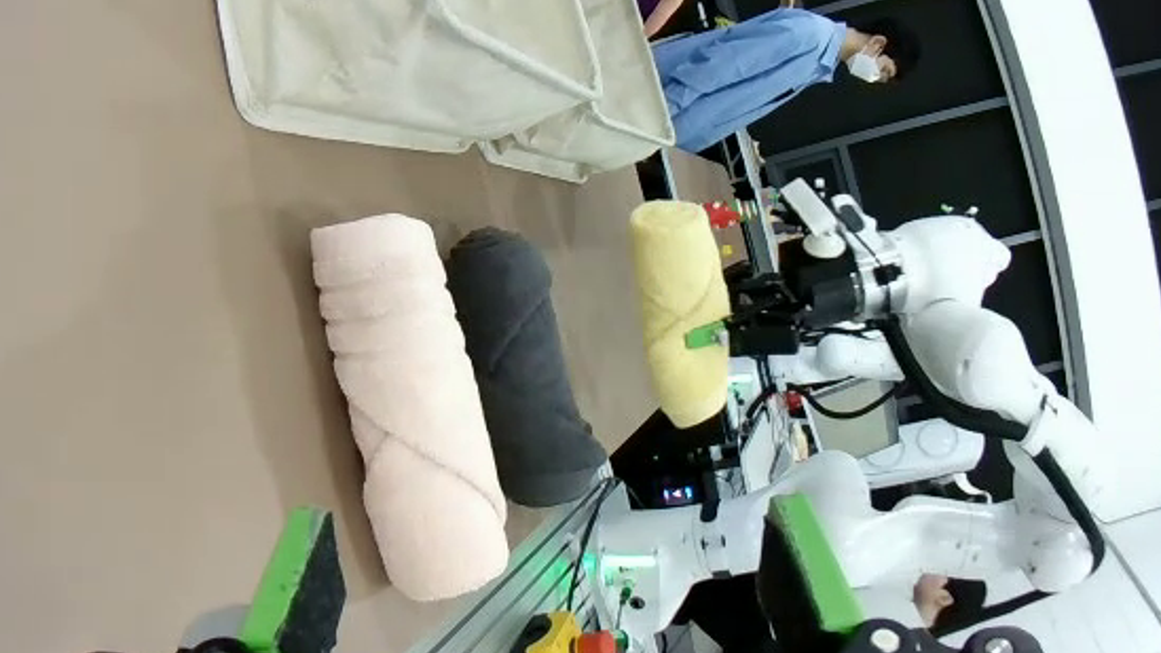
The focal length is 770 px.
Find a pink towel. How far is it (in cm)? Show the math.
Pixel: (402, 368)
Edges: (365, 221), (457, 595)
Size in the image = sqrt((457 - 365)^2 + (595 - 221)^2) = 385 px
Real size: about 21.1 cm
Depth = focal length * real size / size in the image = 770 * 21.1 / 385 = 42.2 cm
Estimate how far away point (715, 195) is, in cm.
238.0
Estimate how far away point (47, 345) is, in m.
0.265
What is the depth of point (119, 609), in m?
0.264
